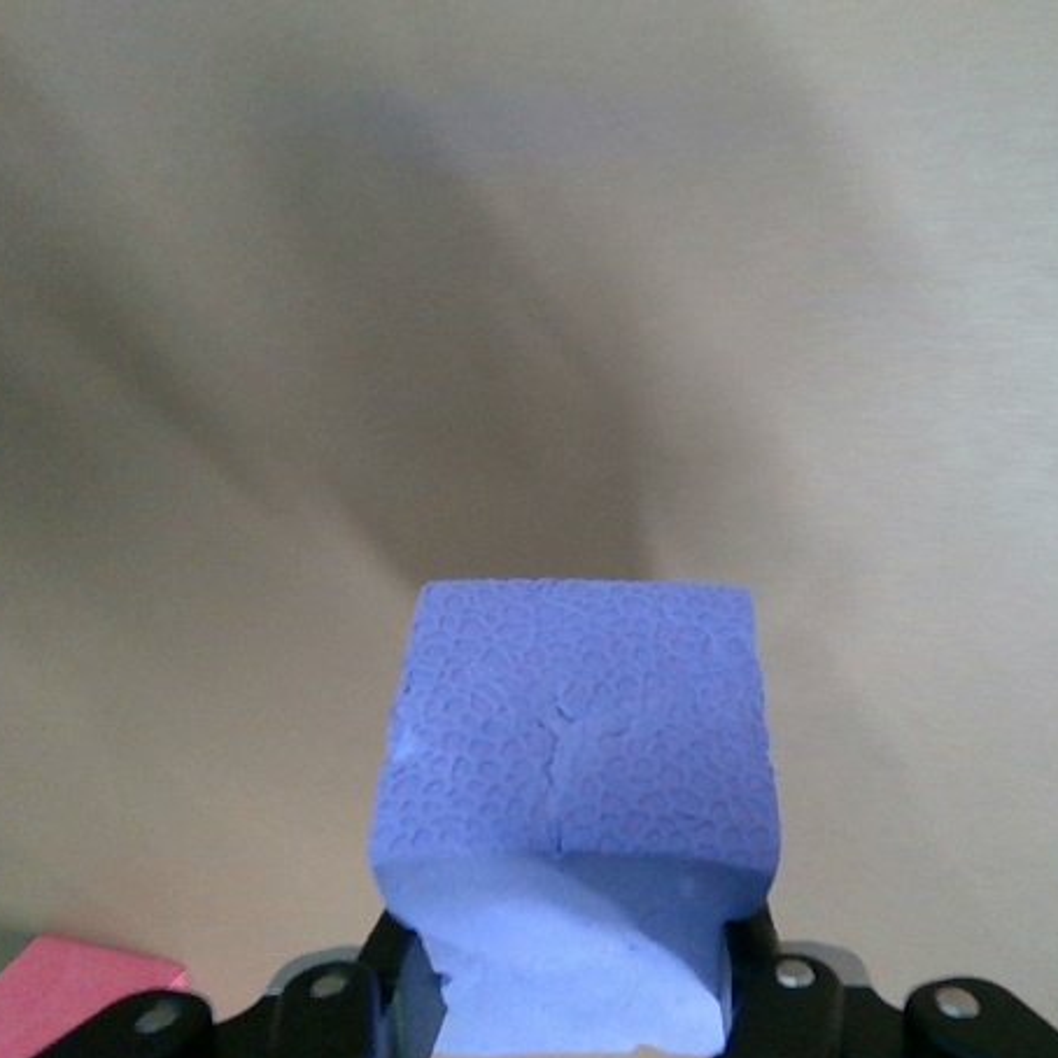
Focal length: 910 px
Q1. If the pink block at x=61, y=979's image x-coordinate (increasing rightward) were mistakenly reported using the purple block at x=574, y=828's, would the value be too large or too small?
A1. too large

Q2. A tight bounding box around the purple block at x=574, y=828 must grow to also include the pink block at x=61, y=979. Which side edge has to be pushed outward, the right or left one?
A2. left

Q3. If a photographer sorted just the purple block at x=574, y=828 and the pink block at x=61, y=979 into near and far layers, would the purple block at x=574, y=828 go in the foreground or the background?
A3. the foreground

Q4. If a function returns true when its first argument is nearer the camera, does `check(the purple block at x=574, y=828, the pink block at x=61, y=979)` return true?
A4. yes

